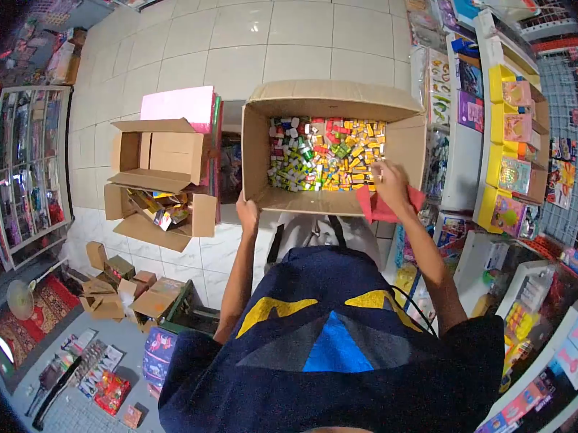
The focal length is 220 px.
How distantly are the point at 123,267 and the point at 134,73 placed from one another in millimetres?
1622

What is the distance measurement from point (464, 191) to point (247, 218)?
3.121 ft

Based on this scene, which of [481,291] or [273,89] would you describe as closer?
[273,89]

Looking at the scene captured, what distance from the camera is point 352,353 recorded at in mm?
209

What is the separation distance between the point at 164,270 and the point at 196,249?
446 mm

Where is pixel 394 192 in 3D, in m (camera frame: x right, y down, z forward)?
(0.246, -0.058, 0.479)

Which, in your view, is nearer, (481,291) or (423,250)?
(423,250)

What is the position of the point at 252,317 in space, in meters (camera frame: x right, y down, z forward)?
(-0.053, 0.145, 0.293)

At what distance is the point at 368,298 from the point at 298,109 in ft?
1.89

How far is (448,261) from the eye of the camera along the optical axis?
89.8 cm

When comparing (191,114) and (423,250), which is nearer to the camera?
(423,250)

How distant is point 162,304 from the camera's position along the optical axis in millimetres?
1300

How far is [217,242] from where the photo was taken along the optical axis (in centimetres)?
146.5

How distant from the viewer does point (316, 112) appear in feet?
2.11

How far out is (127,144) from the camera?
83.0cm

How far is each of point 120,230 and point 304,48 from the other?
139.5cm

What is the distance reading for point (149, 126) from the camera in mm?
802

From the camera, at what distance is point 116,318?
1300mm

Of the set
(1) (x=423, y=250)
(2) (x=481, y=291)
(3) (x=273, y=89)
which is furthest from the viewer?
(2) (x=481, y=291)

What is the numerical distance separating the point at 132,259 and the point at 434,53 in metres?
2.64

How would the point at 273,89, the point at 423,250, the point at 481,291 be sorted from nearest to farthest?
the point at 423,250 < the point at 273,89 < the point at 481,291

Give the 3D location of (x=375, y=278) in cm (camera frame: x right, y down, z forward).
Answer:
(17.5, 12.7, 41.9)

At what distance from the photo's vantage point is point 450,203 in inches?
32.98
